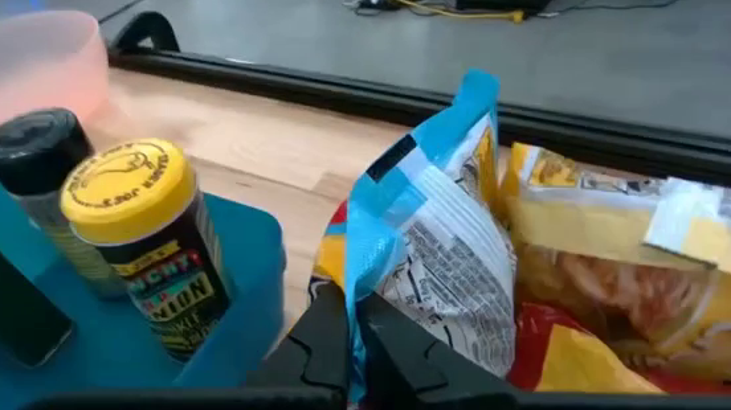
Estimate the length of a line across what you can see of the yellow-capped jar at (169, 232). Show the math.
Physical size ≈ 4.1 cm
Endpoints: (118, 273), (205, 205)
Size in pixels = √((205 − 118)² + (273 − 205)²) = 110 px
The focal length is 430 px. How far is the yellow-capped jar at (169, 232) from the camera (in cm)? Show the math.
Depth = focal length × physical size / size in pixels = 430 × 4.1 / 110 = 16.0 cm
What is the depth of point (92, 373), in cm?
23.0
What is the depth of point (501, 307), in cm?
11.0
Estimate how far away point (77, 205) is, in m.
0.150
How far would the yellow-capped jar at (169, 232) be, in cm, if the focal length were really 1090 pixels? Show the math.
Depth = focal length × physical size / size in pixels = 1090 × 4.1 / 110 = 40.6 cm
